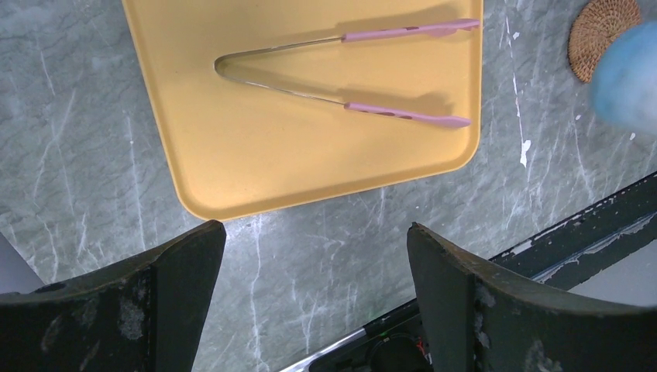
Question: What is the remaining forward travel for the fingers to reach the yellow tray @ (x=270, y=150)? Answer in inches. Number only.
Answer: 5.6

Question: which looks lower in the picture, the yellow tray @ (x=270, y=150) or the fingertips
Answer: the fingertips

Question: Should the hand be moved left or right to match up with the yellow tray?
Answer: left

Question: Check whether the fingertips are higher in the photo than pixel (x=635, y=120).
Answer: no

